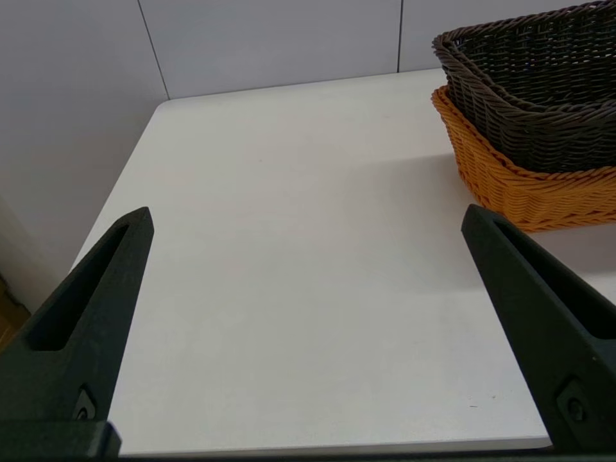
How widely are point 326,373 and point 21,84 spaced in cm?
65.2

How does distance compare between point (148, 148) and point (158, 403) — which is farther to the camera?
point (148, 148)

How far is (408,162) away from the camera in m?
0.505

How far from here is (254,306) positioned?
0.360 meters

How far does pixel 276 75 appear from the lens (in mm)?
665

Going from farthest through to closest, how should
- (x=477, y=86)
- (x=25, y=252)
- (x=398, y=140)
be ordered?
1. (x=25, y=252)
2. (x=398, y=140)
3. (x=477, y=86)

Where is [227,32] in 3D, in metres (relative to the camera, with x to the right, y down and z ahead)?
(-0.121, -0.296, 0.613)

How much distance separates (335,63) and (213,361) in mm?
515

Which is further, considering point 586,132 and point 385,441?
point 586,132

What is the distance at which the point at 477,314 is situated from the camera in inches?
13.56

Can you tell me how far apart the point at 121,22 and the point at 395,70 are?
42.3 cm

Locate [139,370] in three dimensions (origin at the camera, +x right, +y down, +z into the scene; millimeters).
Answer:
(-134, 111, 319)

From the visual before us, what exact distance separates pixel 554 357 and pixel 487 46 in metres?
0.446

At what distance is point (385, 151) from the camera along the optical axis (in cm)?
52.3

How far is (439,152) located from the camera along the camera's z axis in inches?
20.35

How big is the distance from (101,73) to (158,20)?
0.126 metres

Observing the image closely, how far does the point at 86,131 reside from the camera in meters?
0.684

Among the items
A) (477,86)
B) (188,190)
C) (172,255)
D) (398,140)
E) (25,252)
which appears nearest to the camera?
(477,86)

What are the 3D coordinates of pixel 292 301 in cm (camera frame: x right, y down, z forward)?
(-1.4, 6.2, 36.2)

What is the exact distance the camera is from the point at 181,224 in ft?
1.449

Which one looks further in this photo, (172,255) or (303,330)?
(172,255)

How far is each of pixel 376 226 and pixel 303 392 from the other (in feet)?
0.622

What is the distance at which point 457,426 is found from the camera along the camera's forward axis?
28.1cm
